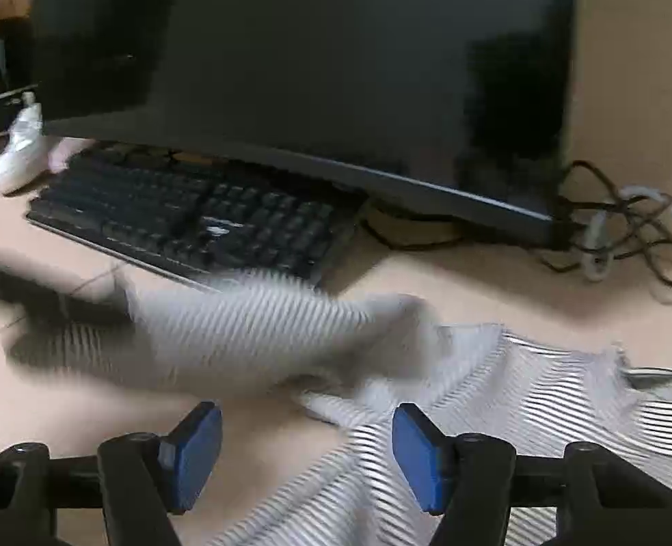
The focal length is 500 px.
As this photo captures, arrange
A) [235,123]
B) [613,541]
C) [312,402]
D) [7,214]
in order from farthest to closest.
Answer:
[7,214] → [235,123] → [312,402] → [613,541]

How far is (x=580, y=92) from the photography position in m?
0.42

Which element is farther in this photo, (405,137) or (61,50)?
(61,50)

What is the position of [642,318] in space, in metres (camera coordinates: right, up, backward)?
(0.247, -0.034, -0.361)

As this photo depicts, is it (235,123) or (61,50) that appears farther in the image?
(61,50)

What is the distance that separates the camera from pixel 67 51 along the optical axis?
0.52 metres

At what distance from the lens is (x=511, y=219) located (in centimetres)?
29.9

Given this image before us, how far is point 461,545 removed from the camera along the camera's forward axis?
0.06 m

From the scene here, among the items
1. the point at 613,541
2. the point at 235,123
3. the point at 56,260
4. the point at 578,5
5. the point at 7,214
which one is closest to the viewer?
the point at 613,541

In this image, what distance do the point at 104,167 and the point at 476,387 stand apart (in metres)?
0.47

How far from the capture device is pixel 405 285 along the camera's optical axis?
0.42m

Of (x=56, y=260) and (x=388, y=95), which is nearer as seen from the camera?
(x=388, y=95)

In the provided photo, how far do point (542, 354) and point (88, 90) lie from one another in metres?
0.53

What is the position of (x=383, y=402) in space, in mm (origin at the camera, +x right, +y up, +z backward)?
(27, -72, -281)

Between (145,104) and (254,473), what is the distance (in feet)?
1.21

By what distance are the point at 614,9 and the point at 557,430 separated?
1.169ft

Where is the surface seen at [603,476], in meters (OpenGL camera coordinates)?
(0.048, -0.035, -0.077)

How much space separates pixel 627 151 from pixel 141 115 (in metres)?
0.47

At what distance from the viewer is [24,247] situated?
0.53m

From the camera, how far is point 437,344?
0.31 metres

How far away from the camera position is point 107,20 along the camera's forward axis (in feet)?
1.48

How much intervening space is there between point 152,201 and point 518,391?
370 mm

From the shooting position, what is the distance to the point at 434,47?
0.29 m
